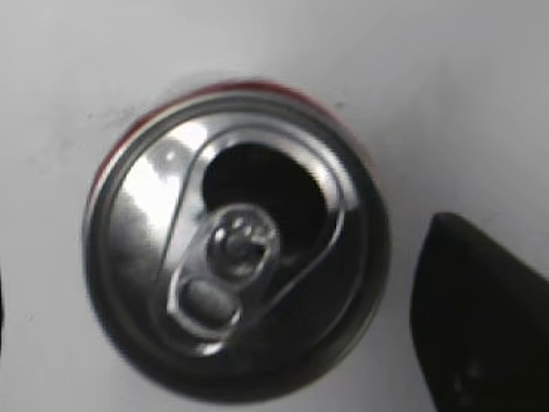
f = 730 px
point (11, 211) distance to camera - 259 millimetres
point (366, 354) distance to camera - 283 millimetres
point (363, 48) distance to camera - 261 millimetres
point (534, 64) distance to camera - 268 millimetres
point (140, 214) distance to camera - 125 millimetres
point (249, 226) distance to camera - 127 millimetres
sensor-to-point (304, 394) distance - 284 millimetres
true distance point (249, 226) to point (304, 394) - 171 millimetres
